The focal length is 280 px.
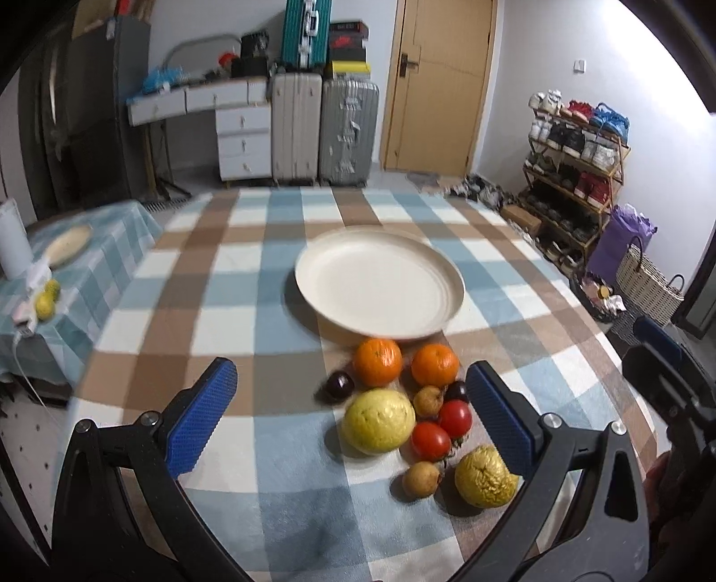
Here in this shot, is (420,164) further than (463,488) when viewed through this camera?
Yes

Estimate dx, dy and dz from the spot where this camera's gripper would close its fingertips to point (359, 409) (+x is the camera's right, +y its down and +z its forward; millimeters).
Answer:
(6, 49, 36)

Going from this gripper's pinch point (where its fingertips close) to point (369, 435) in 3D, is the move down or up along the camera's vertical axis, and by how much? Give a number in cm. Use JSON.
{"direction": "down", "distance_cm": 6.4}

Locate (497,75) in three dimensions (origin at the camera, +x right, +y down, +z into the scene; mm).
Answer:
(1380, -1929, 1773)

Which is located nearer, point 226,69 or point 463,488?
point 463,488

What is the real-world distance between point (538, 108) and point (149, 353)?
211.2 cm

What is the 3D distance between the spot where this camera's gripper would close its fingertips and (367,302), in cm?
17.8

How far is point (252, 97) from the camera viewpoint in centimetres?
131.8

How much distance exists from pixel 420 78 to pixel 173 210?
2.142 m

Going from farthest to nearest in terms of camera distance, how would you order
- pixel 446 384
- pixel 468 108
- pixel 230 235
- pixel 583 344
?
1. pixel 468 108
2. pixel 230 235
3. pixel 583 344
4. pixel 446 384

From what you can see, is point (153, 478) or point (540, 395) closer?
point (153, 478)

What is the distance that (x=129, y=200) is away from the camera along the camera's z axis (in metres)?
1.429

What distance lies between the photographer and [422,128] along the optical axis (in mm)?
2111

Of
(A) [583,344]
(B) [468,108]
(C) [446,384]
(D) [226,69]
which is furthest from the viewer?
(B) [468,108]

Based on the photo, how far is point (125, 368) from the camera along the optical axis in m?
0.198

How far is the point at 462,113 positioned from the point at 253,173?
190.3 cm

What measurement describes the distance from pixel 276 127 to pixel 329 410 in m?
1.681

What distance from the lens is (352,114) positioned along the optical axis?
4.842ft

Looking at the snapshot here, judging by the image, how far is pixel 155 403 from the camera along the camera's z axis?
0.596ft

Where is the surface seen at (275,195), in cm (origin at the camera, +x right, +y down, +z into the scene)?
(-15.3, -17.5, 53.3)

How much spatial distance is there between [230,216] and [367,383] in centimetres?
38.5

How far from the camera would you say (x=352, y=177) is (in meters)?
1.756

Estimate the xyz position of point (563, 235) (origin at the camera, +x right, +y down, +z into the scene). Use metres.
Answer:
(1.300, -0.276, 1.298)

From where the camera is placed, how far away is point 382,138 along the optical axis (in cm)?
212.0

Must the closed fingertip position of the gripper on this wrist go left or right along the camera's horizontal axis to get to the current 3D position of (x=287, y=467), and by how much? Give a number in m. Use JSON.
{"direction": "left", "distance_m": 0.046}

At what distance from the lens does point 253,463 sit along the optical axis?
0.163 metres

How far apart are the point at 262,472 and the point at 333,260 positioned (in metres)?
0.263
